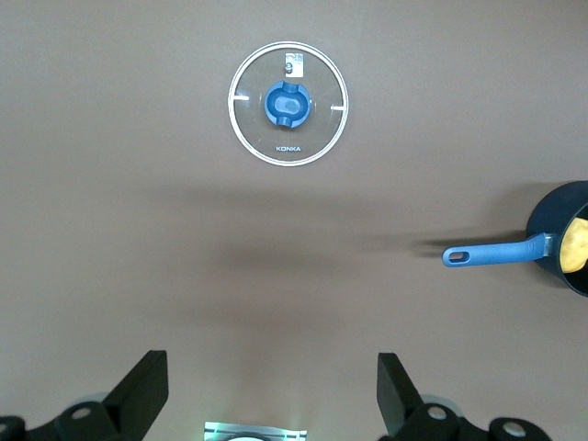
As seen in the photo, which lies farther from the camera: point (107, 96) or point (406, 350)?
point (406, 350)

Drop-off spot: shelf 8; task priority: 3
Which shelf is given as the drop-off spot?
Shelf 8

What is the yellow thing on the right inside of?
The yellow thing is in the dark blue pot.

What's the camera depth reading for the lid at pixel (288, 104)? No need to be exact. Write numbers in words.
four hundred sixty-six millimetres

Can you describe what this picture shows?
Two dark gripper fingers are at the bottom of a view of a plain greyish surface with a round clear lid, a blue-handled pot at the right edge and a partly visible pale teal object at the bottom.

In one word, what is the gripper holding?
Nothing

Is the distance from the camera to point (318, 378) greater than the distance to point (59, 129)? Yes or no?
yes

So how far away from us is the pot at pixel (551, 225) in this picture? No need to be exact. Write numbers in words.
five hundred twenty-two millimetres

